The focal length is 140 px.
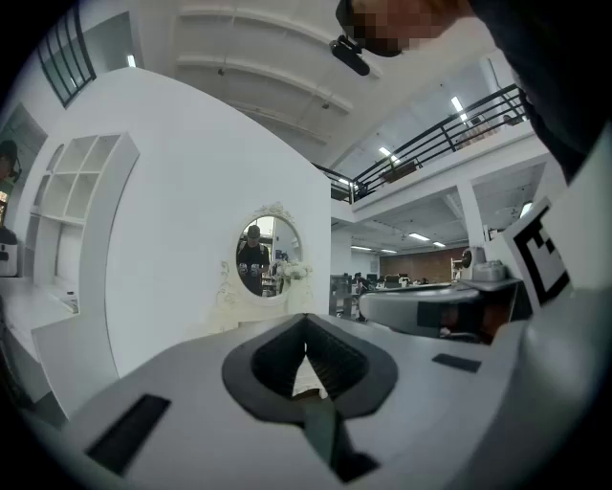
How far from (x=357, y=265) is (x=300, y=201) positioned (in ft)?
16.334

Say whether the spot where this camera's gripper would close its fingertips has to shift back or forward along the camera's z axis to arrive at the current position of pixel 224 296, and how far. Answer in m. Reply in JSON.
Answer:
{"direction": "forward", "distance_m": 0.672}

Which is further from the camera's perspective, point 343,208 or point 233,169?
point 343,208

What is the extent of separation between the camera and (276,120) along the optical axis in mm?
3716

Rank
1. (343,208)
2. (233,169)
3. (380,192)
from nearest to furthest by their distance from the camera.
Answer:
(233,169) < (380,192) < (343,208)

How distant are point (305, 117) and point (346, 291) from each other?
5441mm

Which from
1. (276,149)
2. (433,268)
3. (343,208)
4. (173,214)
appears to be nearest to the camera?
(173,214)

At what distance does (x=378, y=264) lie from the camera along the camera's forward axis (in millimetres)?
5961

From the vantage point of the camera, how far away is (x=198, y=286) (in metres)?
0.729

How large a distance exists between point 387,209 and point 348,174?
334.0cm

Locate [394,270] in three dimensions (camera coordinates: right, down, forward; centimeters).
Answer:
(399.8, 111.6, 582.5)

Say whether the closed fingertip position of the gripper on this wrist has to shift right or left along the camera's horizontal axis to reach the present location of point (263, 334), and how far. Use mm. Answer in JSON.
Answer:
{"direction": "left", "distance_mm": 33}

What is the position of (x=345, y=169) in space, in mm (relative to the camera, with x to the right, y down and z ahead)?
(1508, -2811, 4907)

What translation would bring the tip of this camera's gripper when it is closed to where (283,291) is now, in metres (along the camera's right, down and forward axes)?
(-0.155, 0.262, 0.849)

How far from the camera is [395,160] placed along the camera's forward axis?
2396 mm

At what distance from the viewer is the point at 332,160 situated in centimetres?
425.8

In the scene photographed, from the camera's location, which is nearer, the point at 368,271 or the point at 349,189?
the point at 349,189

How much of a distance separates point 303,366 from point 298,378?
69 millimetres

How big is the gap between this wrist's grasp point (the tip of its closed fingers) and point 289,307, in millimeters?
850

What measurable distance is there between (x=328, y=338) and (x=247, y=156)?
4.050 ft

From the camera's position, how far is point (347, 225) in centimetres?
358.7

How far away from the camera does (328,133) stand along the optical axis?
13.567 feet

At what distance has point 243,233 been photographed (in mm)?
890

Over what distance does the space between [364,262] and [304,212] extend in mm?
5265

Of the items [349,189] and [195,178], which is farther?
[349,189]

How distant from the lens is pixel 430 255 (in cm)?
454.2

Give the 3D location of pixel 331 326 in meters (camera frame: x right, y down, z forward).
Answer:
(0.017, 0.053, 0.086)
